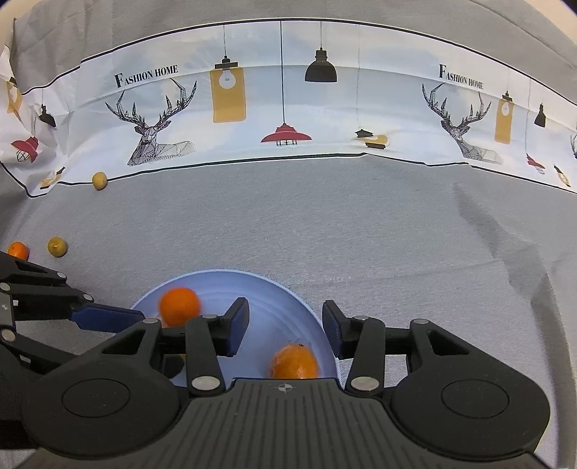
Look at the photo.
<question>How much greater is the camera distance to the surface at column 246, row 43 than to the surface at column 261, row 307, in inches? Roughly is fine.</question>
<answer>by 5 inches</answer>
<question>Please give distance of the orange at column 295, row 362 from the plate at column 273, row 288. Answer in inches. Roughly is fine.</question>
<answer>It's about 3 inches.</answer>
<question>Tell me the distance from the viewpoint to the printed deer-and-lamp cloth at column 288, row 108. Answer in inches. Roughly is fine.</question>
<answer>18 inches.</answer>
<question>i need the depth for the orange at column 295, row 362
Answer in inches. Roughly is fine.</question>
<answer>7 inches or so.</answer>
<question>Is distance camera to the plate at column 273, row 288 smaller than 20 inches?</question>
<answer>Yes.</answer>
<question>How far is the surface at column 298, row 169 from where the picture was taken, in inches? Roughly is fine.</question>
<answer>14 inches.</answer>
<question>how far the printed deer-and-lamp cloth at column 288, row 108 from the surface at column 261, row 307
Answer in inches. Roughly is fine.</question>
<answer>~15 inches</answer>
